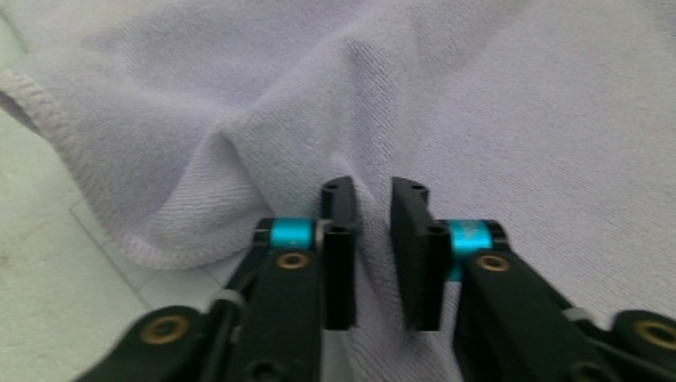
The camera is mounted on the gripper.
Looking at this photo, what's the depth of the towel at column 485, row 96 in centimetres?
14.0
Is point column 383, row 115 nearer to the camera than point column 282, row 285, or the other way round?
point column 282, row 285
Depth reading at point column 219, row 312 in centimetres?
6.1
Which is closer to the camera if you compare point column 83, row 320 and point column 616, row 296?
point column 616, row 296
between point column 104, row 320 and point column 16, row 183 which is further from camera
point column 16, row 183
